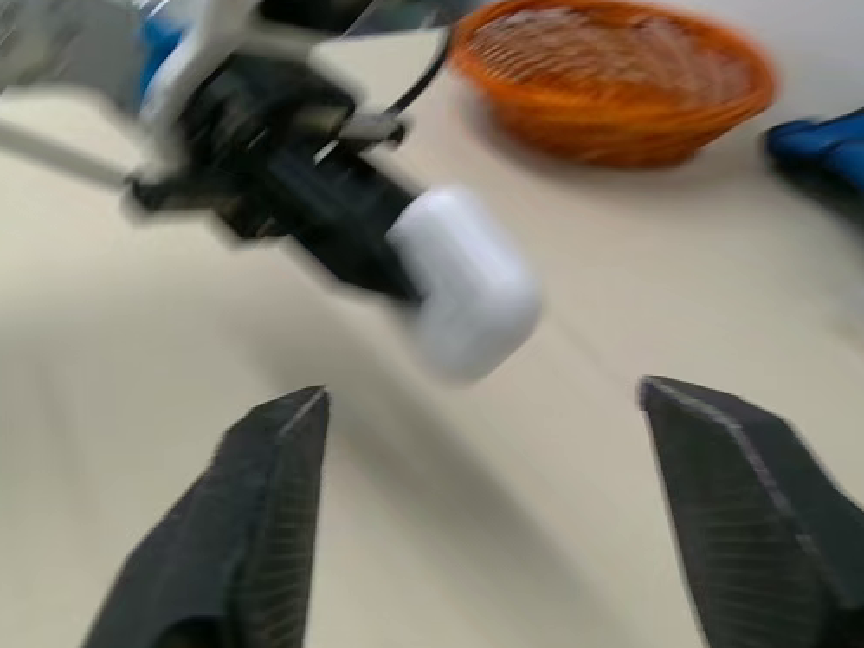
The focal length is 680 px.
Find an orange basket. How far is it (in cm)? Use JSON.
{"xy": [594, 78], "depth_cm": 65.7}
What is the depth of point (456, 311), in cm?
20.0
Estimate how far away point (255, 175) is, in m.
0.233
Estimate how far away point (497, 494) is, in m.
0.302
